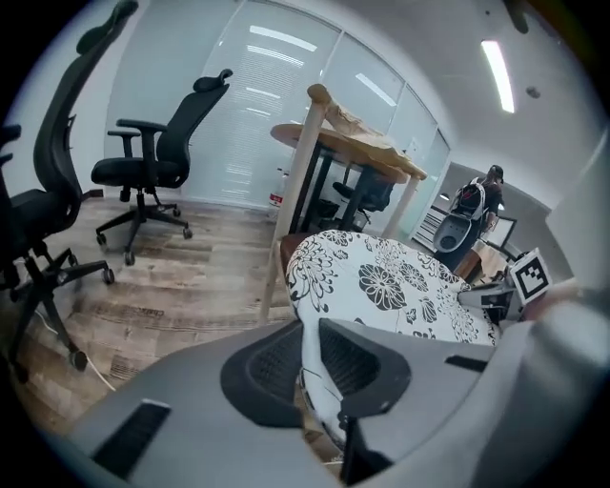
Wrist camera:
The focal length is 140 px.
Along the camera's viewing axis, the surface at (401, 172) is 60cm out.
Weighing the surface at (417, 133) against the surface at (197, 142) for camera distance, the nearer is the surface at (197, 142).
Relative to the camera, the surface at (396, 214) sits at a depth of 39cm.
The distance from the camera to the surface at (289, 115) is 111cm.
